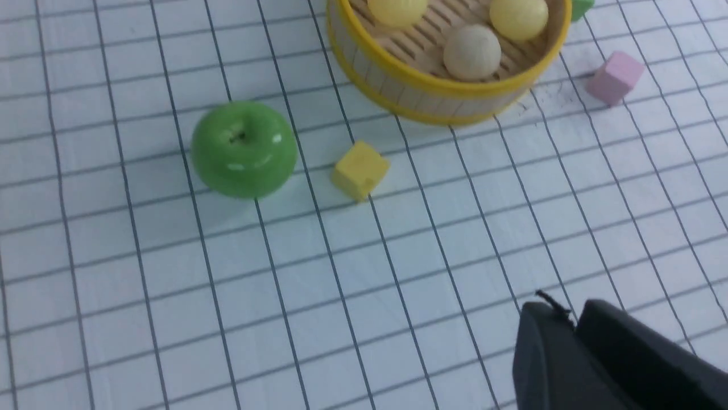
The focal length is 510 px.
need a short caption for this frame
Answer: Toy objects on a gridded surface
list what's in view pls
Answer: A green apple-like object, a yellow cube, a pink block, a yellow-rimmed basket with round items in it, a bit of something green behind the basket, and a dark gripper at the edge.
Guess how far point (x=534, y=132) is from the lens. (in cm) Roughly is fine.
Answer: 53 centimeters
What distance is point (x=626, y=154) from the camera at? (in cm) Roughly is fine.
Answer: 54 centimeters
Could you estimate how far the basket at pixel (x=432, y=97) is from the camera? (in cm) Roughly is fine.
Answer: 45 centimeters
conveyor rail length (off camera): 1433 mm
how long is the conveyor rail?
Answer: The conveyor rail is 1433 mm long.
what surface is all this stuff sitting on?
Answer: White surface with a dark grid
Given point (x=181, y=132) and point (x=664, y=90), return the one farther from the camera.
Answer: point (x=664, y=90)
